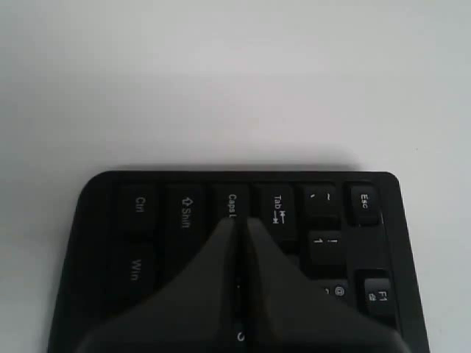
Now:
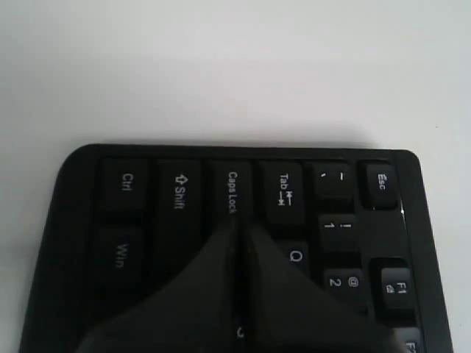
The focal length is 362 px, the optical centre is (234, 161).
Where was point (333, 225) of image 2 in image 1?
[321, 240]
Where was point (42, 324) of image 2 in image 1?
[67, 331]
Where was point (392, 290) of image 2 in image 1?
[374, 298]
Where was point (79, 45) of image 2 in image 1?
[95, 82]
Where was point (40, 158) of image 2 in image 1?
[62, 183]
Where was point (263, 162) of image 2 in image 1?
[259, 185]
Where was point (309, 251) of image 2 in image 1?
[300, 264]
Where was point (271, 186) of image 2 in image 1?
[267, 206]
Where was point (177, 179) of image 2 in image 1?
[184, 201]
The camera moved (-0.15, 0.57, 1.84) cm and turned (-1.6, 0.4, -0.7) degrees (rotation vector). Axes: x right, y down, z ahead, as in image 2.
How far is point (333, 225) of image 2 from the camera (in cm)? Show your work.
Same point in image 1: (321, 240)
Lens distortion: small
With the camera's turn undone = (321, 240) rotated by (1.6, -0.4, 0.7) degrees = (317, 230)
Disparity in x = 317 - 333 = -16 px
Pixels from centre = 317 - 234 = 83 px
Depth = (focal length * move right - pixels from centre * move ahead) / disparity = (362 * (-0.15) - 83 * 1.84) / (-16) = (-54.3 - 152.72) / (-16) = -207.02 / (-16) = 12.9 cm
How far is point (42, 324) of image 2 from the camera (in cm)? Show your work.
Same point in image 1: (67, 331)
Lens distortion: small
With the camera's turn undone = (67, 331) rotated by (1.6, -0.4, 0.7) degrees = (64, 317)
Disparity in x = 64 - 42 = 22 px
Pixels from centre = 64 - 234 = -170 px
Depth = (focal length * move right - pixels from centre * move ahead) / disparity = (362 * (-0.15) - (-170) * 1.84) / 22 = (-54.3 - (-312.8)) / 22 = 258.5 / 22 = 11.8 cm
